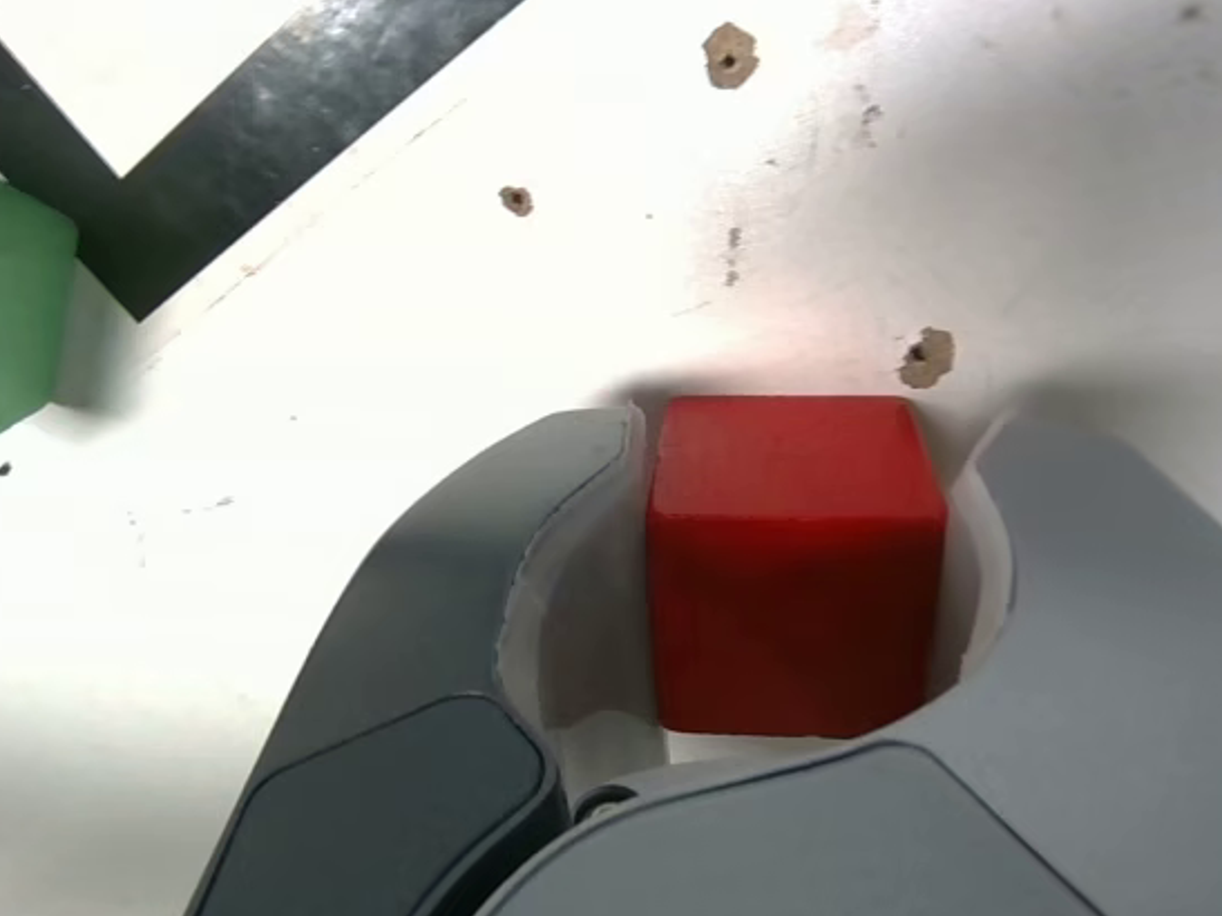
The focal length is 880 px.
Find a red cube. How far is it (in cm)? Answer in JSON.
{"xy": [796, 517], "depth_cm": 11.3}
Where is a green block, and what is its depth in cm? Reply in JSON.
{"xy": [3, 251], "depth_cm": 13.7}
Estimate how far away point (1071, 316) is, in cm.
13.7
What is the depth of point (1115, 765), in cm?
6.0
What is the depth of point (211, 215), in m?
0.146
